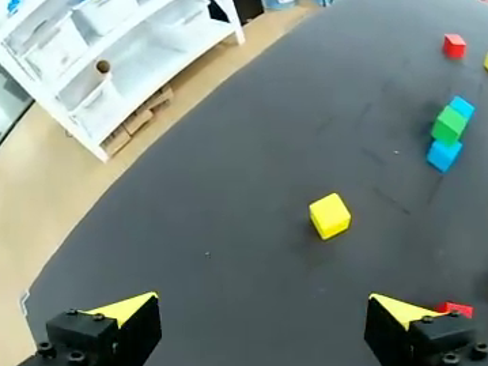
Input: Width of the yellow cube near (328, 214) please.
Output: 3.7 cm.
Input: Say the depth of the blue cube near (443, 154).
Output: 27.5 cm.
